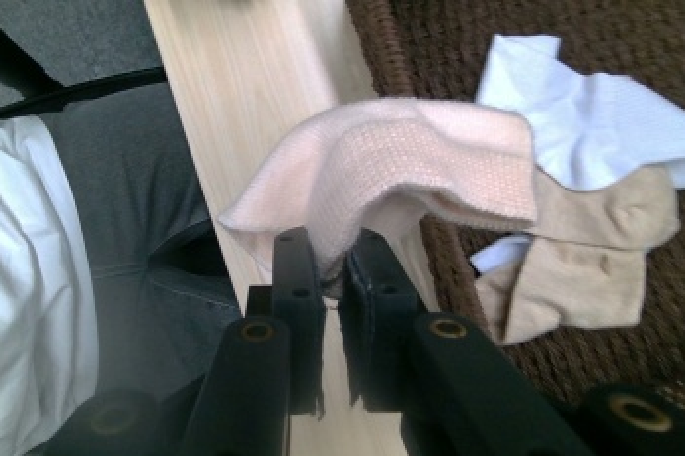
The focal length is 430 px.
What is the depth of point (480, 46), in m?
0.336
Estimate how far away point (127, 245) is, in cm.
47.4
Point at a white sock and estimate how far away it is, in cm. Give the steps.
Position in the image: (591, 109)
Edge pixels: (561, 183), (619, 75)
Size in pixels = √((619 - 561)² + (183 - 75)²) = 123 px
True size ≈ 8.6 cm
Distance from the camera = focal length × true size / size in pixels = 430 × 8.6 / 123 = 30.1 cm
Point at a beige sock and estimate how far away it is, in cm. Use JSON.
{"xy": [581, 267], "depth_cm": 31.5}
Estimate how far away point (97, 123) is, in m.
0.464
